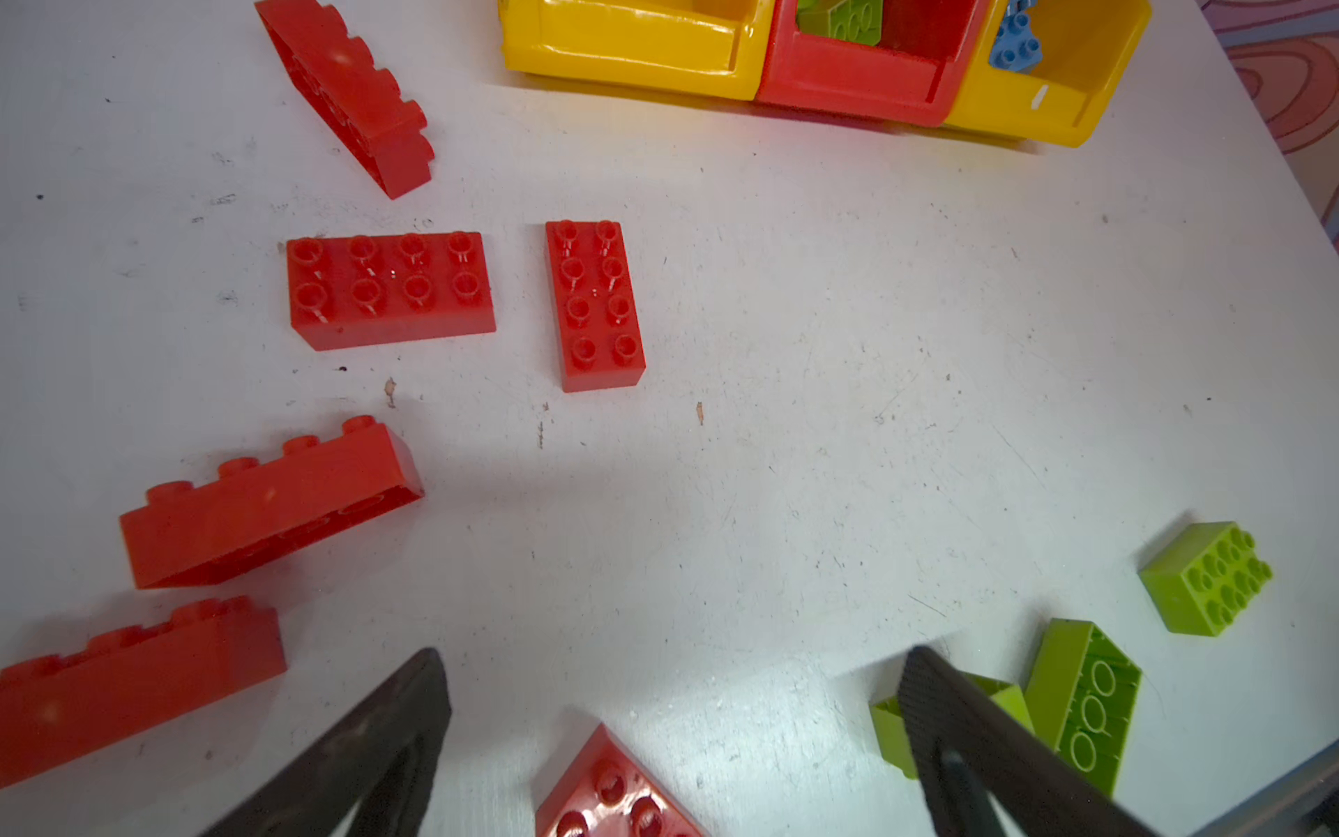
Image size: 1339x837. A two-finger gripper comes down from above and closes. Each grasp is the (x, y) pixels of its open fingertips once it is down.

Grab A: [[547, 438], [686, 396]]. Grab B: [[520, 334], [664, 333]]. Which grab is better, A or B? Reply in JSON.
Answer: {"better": "B", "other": "misses"}

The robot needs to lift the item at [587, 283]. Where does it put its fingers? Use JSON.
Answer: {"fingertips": [[525, 314], [651, 306]]}

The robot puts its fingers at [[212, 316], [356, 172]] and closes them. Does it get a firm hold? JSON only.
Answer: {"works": false, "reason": "slips"}

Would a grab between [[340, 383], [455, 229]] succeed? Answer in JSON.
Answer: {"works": true}

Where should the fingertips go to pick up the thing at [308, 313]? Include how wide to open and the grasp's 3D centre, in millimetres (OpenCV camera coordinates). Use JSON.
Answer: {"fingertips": [[395, 229], [411, 365]], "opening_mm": 55, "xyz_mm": [-105, -42, 181]}

